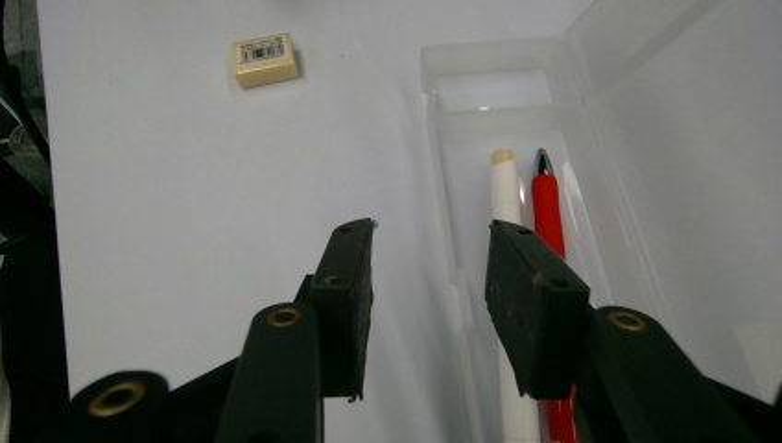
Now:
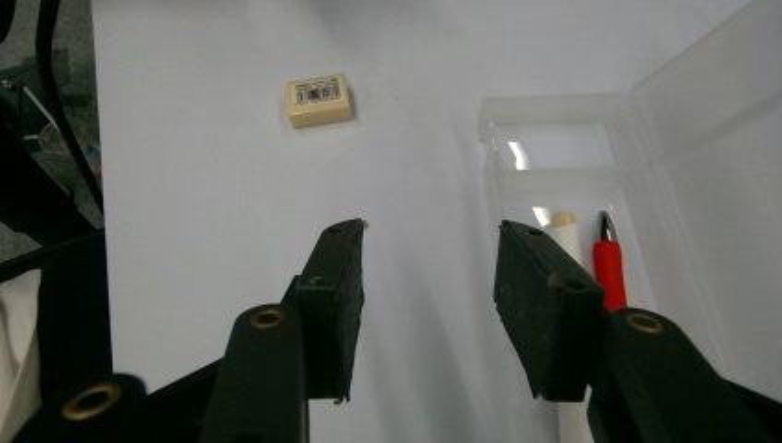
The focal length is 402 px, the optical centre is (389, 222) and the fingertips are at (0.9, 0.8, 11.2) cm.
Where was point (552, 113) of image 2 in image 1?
[490, 60]
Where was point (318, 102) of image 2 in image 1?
[262, 60]
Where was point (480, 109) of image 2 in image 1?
[420, 59]
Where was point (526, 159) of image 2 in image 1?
[467, 105]
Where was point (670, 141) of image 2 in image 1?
[599, 74]
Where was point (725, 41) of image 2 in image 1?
out of view
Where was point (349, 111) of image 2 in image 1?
[295, 69]
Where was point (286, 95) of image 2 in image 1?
[232, 55]
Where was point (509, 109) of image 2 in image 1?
[450, 58]
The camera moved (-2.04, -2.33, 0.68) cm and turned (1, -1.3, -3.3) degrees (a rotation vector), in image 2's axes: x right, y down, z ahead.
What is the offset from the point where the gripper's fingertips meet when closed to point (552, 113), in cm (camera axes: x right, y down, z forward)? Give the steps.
Same point in image 1: (490, 60)
Lens distortion: small
With the camera's turn undone = (490, 60) rotated by (-1, 1.3, 3.3) degrees = (508, 73)
Parallax in x = 508 - 552 = -44 px
Pixels from centre = 508 - 389 = 119 px
Depth = (focal length * move right - pixels from centre * move ahead) / parallax = (402 * (-2.04) - 119 * 0.68) / (-44) = (-820.08 - 80.92) / (-44) = -901 / (-44) = 20.5 cm
Right of the camera = (x - centre x) * depth / focal length = (552 - 389) * 20.5 / 402 = 8.3 cm
Down from the camera = (y - centre y) * depth / focal length = (113 - 222) * 20.5 / 402 = -5.6 cm
Offset = (right, down, depth) - fingertips = (8.3, -5.6, 20.5) - (0.9, 0.8, 11.2) = (7.4, -6.4, 9.3) cm
If I closed now, would that point be between the fingertips? no
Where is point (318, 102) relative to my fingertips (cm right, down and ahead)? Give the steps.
Same point in image 1: (262, 60)
Lens distortion: small
With the camera's turn undone = (262, 60) rotated by (-1, 1.3, 3.3) degrees = (282, 62)
Parallax in y = 62 - 102 = -40 px
Pixels from centre = 62 - 222 = -160 px
Depth = (focal length * move down - pixels from centre * move ahead) / parallax = (402 * (-2.33) - (-160) * 0.68) / (-40) = (-936.66 - (-108.8)) / (-40) = -827.86 / (-40) = 20.7 cm
Right of the camera = (x - centre x) * depth / focal length = (318 - 389) * 20.7 / 402 = -3.7 cm
Down from the camera = (y - centre y) * depth / focal length = (102 - 222) * 20.7 / 402 = -6.2 cm
Offset = (right, down, depth) - fingertips = (-3.7, -6.2, 20.7) - (0.9, 0.8, 11.2) = (-4.6, -7.0, 9.5) cm
If I closed now, would that point be between the fingertips? no
